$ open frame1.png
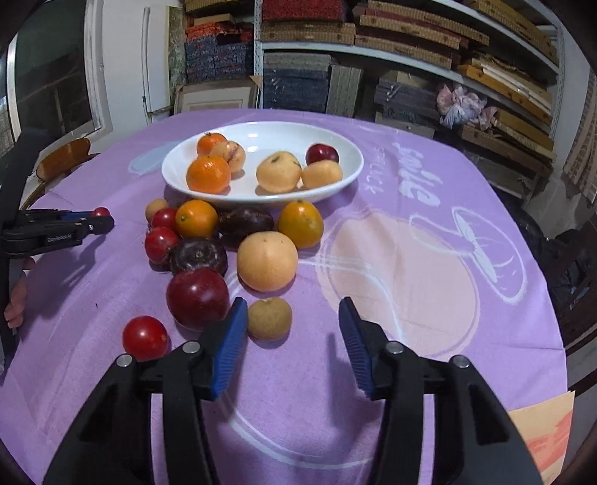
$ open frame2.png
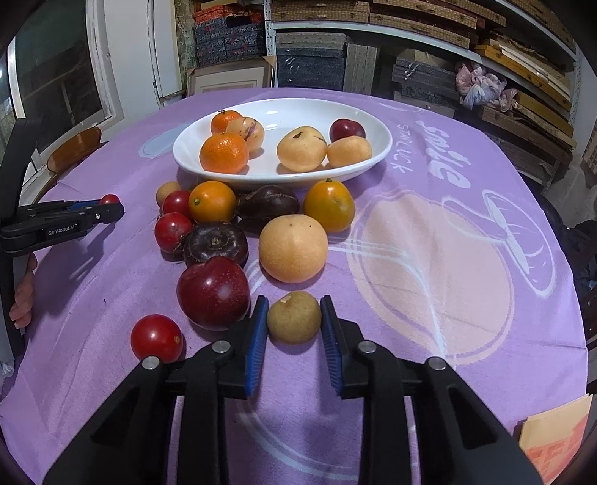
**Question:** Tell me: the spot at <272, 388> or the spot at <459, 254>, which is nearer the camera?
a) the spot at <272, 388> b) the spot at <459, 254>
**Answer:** a) the spot at <272, 388>

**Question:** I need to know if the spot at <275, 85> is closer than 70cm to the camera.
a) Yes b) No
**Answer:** b) No

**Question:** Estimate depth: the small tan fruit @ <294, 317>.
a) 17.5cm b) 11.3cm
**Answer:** b) 11.3cm

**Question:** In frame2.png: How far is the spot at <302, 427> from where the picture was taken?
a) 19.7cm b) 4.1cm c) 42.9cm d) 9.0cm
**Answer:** d) 9.0cm

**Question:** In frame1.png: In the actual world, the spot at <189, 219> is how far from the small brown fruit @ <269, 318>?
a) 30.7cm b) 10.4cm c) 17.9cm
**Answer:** b) 10.4cm

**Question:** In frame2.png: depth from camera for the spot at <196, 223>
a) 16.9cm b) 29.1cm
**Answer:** a) 16.9cm

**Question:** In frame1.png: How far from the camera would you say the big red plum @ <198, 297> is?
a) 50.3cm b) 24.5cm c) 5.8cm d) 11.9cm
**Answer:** d) 11.9cm

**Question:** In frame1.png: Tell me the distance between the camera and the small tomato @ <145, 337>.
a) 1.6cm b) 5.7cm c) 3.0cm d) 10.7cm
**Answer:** d) 10.7cm

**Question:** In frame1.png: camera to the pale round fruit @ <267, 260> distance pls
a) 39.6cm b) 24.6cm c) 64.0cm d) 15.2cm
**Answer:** d) 15.2cm

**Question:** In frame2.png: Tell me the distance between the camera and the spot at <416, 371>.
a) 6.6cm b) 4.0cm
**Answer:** a) 6.6cm

